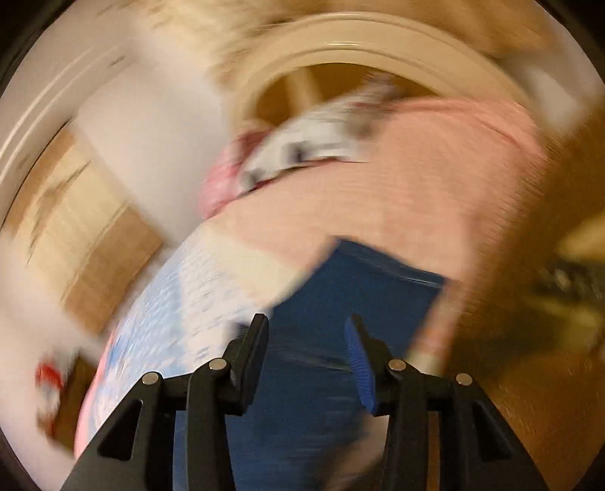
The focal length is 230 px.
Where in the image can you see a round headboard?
(359,42)

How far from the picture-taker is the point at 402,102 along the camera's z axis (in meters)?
0.448

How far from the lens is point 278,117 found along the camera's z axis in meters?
0.974

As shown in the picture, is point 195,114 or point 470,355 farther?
point 195,114

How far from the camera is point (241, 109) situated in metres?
1.090

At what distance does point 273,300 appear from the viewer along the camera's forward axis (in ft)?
0.943

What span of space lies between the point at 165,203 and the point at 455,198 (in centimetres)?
239.5

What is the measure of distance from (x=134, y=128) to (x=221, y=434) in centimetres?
269.8

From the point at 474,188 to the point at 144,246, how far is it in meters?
2.455

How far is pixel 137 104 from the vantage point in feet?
5.012

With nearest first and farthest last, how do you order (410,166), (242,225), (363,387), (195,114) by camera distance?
(363,387) < (410,166) < (242,225) < (195,114)

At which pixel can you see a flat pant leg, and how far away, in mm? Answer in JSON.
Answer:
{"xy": [363, 287], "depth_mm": 230}

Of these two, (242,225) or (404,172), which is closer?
(404,172)

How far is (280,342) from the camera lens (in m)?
0.230

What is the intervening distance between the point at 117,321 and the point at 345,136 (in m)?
2.745

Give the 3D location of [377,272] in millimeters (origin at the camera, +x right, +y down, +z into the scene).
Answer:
(76, 12, 234)

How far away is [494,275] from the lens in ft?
0.526

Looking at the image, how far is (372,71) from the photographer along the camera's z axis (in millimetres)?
497

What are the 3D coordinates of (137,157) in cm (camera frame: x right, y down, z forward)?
(-166.7, -103.4, 170.5)
